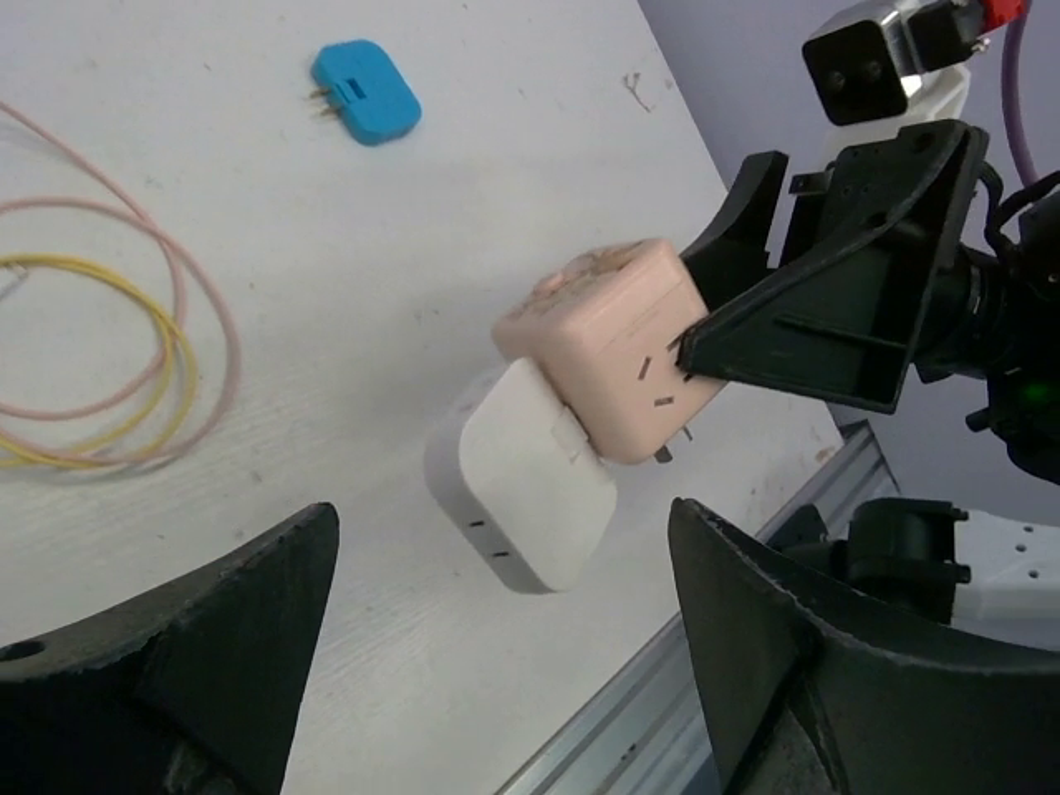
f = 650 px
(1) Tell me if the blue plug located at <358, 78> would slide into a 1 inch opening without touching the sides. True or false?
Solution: false
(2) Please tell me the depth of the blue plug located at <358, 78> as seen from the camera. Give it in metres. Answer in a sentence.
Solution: The blue plug located at <358, 78> appears at a camera distance of 0.417 metres.
